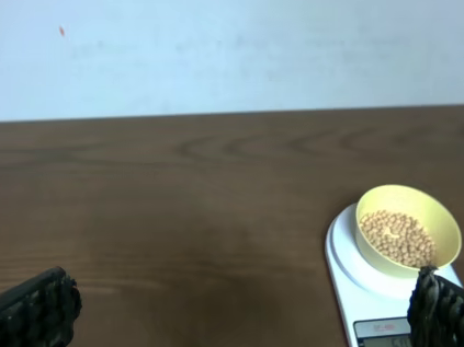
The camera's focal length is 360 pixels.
The left/right gap between the gripper fingers and the bowl at pixel x=407, y=200 measures twenty centimetres to the right.
The fingertips would come level with the bowl at pixel x=407, y=200 after a forward move of thirty-two centimetres.
